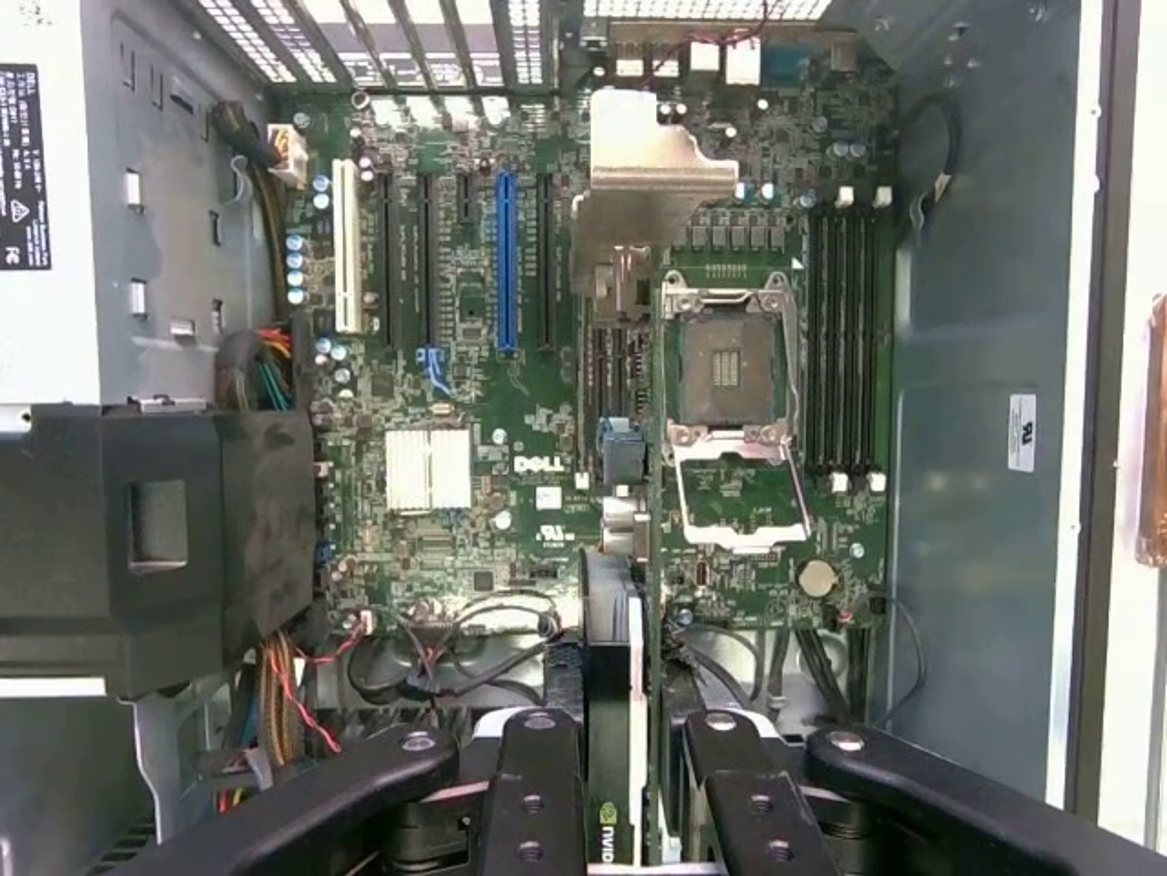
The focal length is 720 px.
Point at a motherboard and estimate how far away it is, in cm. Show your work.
Location: (513, 418)
Edge pixels: (306, 337), (889, 343)
Size in pixels = √((889 − 306)² + (343 − 337)²) = 583 px
True size ≈ 30.8 cm
Distance = focal length × true size / size in pixels = 720 × 30.8 / 583 = 38.0 cm
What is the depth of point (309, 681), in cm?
36.3
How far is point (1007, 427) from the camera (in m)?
0.285
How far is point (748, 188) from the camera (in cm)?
37.7
